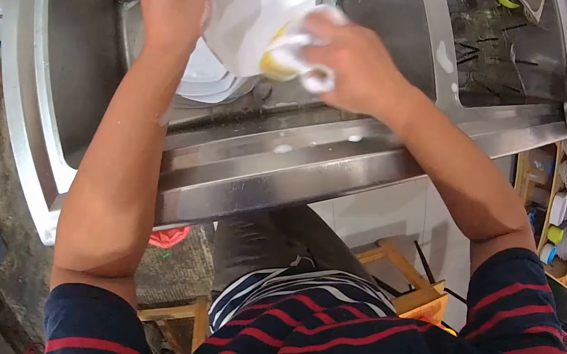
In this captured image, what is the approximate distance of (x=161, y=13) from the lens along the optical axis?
18.5 cm

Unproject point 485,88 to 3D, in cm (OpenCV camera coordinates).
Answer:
(52.7, -22.9, 56.1)

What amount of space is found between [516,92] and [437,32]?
505 millimetres

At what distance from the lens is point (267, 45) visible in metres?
0.298

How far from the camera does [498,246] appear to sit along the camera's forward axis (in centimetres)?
25.9

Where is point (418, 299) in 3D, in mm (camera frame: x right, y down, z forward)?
(578, 523, 1015)

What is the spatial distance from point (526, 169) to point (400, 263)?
1.378 metres

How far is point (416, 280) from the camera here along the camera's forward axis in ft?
3.673

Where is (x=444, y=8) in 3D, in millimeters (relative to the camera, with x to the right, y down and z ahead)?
(234, -243, 301)

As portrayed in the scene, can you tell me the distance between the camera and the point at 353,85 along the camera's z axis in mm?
255

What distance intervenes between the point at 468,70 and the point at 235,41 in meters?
0.587

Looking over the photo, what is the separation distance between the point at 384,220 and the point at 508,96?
3.421 feet

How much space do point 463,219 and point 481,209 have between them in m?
0.035

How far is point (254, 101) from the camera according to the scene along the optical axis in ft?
1.812

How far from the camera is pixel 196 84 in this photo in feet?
1.503

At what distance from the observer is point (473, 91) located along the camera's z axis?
570 mm

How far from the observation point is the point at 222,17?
25.1cm
